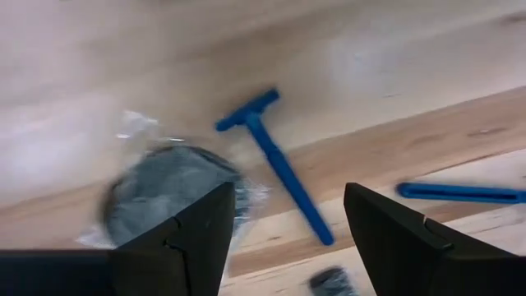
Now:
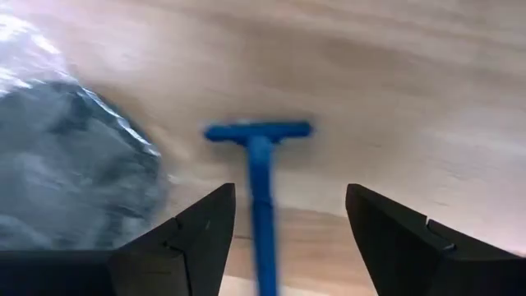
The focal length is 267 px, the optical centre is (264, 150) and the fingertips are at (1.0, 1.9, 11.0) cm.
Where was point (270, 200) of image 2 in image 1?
[277, 149]
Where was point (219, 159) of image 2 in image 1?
[235, 139]
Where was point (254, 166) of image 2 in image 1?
[255, 133]
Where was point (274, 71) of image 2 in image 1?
[236, 67]
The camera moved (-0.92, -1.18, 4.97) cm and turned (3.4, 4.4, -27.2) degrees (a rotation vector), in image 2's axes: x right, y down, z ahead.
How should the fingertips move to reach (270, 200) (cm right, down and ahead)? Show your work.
Match in image 1: (277, 149)
Lens distortion: small
Without the rotation = (277, 149) rotated by (-3.4, -4.4, 27.2) degrees = (253, 166)
Shift in y = 166 - 200 = -34 px
Pixels from centre = 166 - 150 = 16 px
Depth = (focal length * move down - pixels from centre * move ahead) / shift = (267 * (-1.18) - 16 * 4.97) / (-34) = (-315.06 - 79.52) / (-34) = -394.58 / (-34) = 11.6 cm
Right of the camera = (x - centre x) * depth / focal length = (270 - 264) * 11.6 / 267 = 0.3 cm
Down from the camera = (y - centre y) * depth / focal length = (200 - 150) * 11.6 / 267 = 2.2 cm
From the fingertips = (right, down, depth) - fingertips = (0.3, 2.2, 11.6) - (1.0, 1.9, 11.0) = (-0.7, 0.3, 0.6) cm
Would the fingertips close on that exact spot? maybe
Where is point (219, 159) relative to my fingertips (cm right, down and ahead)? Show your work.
Match in image 1: (235, 139)
Lens distortion: small
Without the rotation = (235, 139) rotated by (-3.4, -4.4, 27.2) degrees = (220, 137)
Shift in y = 137 - 159 = -22 px
Pixels from centre = 137 - 150 = -13 px
Depth = (focal length * move down - pixels from centre * move ahead) / shift = (267 * (-1.18) - (-13) * 4.97) / (-22) = (-315.06 - (-64.61)) / (-22) = -250.45 / (-22) = 11.4 cm
Right of the camera = (x - centre x) * depth / focal length = (219 - 264) * 11.4 / 267 = -1.9 cm
Down from the camera = (y - centre y) * depth / focal length = (159 - 150) * 11.4 / 267 = 0.4 cm
From the fingertips = (right, down, depth) - fingertips = (-1.9, 0.4, 11.4) - (1.0, 1.9, 11.0) = (-2.9, -1.5, 0.4) cm
Would the fingertips close on that exact spot? maybe
